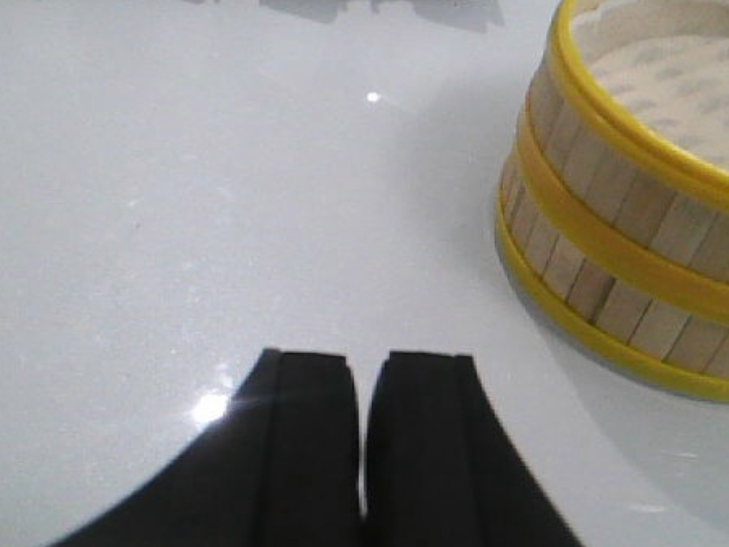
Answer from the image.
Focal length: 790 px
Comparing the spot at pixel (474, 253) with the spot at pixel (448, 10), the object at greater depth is the spot at pixel (448, 10).
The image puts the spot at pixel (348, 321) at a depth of 16.0 in.
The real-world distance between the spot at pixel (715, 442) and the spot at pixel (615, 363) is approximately 2.2 in.
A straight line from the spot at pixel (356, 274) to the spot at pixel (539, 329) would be 4.0 in long.
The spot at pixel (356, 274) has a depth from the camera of 16.9 in.
